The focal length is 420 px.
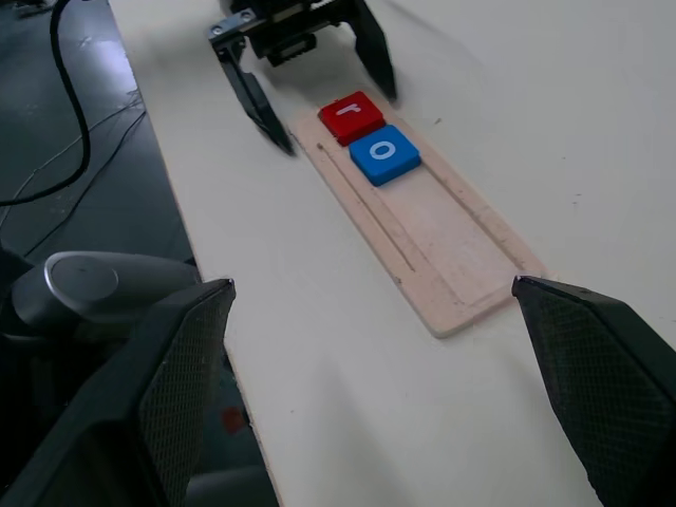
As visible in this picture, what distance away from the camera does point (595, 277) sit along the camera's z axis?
175mm

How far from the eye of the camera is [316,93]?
26.0 centimetres

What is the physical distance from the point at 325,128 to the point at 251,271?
9.8 centimetres

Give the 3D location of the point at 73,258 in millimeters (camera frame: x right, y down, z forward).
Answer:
(-237, 4, 378)

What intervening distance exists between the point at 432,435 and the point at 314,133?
16.8 cm

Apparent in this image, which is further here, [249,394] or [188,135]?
[188,135]

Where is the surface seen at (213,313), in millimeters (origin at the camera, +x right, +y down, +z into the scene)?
(-25, 13, 89)

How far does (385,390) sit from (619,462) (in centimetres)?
10.4

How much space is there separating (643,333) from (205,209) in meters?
0.203

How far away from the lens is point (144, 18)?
0.354 m

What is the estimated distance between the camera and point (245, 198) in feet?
0.742

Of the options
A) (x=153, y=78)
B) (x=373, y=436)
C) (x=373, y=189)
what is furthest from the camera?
(x=153, y=78)

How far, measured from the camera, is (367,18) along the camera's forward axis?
248 mm

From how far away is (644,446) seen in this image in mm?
61

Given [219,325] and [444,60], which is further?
[444,60]

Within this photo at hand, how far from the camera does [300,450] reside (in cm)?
15.8

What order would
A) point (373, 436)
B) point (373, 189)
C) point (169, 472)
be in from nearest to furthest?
point (169, 472), point (373, 436), point (373, 189)

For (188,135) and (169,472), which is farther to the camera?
(188,135)

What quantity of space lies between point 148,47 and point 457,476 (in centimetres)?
35.9

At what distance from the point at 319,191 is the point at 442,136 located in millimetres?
72

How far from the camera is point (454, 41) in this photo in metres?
0.260

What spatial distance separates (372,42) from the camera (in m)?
0.251

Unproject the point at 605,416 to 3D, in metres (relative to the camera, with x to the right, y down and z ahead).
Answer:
(0.046, 0.027, 0.069)
